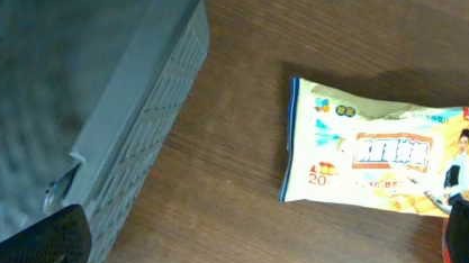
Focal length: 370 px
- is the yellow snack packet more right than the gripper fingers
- Yes.
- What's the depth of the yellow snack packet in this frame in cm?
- 38.3 centimeters.
